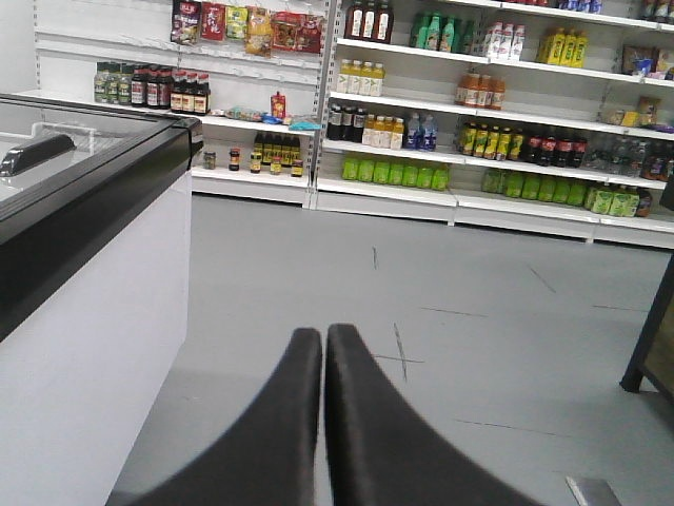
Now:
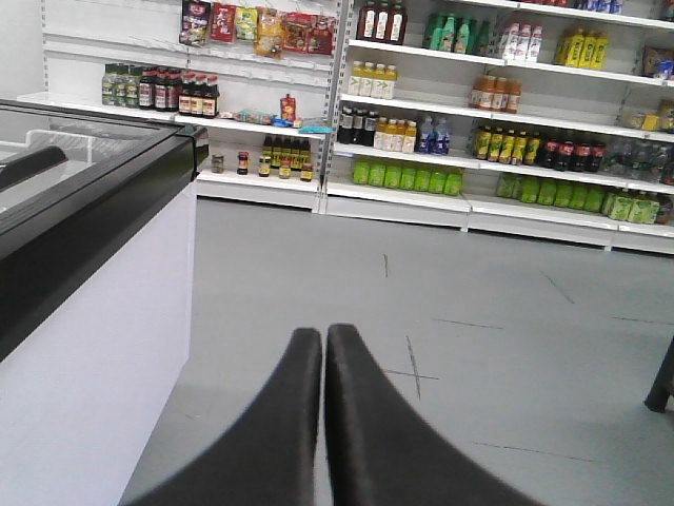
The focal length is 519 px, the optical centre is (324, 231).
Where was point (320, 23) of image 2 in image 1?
[309, 22]
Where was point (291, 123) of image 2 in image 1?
[281, 120]
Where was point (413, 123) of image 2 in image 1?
[400, 120]
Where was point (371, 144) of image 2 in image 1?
[359, 141]
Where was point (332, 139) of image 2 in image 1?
[321, 136]
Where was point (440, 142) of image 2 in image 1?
[427, 139]
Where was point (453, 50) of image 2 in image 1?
[438, 48]
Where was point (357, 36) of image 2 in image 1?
[345, 35]
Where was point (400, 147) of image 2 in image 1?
[388, 143]
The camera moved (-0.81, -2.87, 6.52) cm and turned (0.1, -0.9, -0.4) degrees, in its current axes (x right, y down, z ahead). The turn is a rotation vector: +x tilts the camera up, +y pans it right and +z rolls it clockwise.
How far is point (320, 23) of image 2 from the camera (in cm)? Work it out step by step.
Same point in image 1: (309, 22)
Lens distortion: small
Without the rotation = (309, 22) rotated by (-0.1, 0.9, 0.4) degrees = (319, 23)
Disparity in x = 319 - 320 = -1 px, too small to triangulate
Depth by eye ~ 312.0 cm
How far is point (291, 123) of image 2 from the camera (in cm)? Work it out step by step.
Same point in image 1: (281, 120)
Lens distortion: small
Without the rotation = (281, 120) rotated by (-0.1, 0.9, 0.4) degrees = (290, 121)
Disparity in y = 121 - 123 = -2 px, too small to triangulate
Depth by eye ~ 313.5 cm
